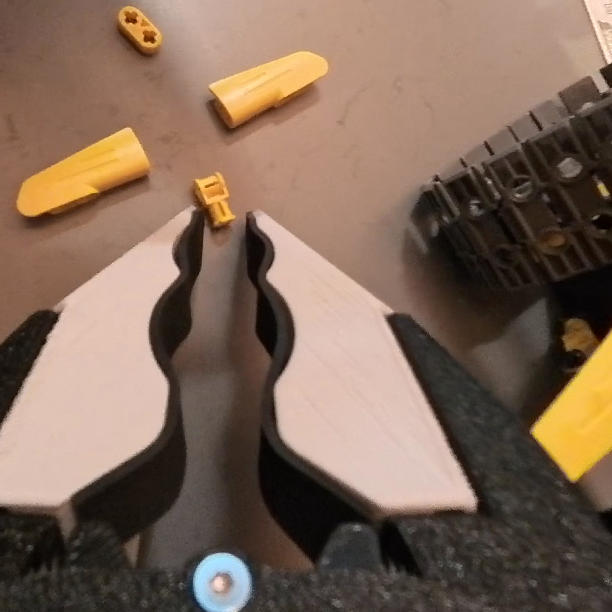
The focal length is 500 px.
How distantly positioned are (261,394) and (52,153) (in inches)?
3.74

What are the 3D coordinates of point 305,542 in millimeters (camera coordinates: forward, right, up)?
(84, -1, -37)

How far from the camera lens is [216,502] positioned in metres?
0.148

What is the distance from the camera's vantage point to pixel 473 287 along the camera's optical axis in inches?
7.24

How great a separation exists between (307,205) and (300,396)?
0.314ft

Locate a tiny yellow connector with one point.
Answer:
[212,200]

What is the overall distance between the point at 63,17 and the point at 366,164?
10.8 cm

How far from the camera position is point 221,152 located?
155 millimetres

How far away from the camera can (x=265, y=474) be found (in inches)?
3.15

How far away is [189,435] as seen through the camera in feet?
0.480

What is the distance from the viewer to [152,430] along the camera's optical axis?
2.82 inches

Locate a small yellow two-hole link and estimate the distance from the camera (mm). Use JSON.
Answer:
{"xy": [140, 29], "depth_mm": 143}

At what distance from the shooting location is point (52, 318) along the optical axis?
0.289 feet

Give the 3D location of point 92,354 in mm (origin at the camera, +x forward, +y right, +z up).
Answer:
(82, -37, -8)

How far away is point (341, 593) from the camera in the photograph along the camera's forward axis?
0.181 ft
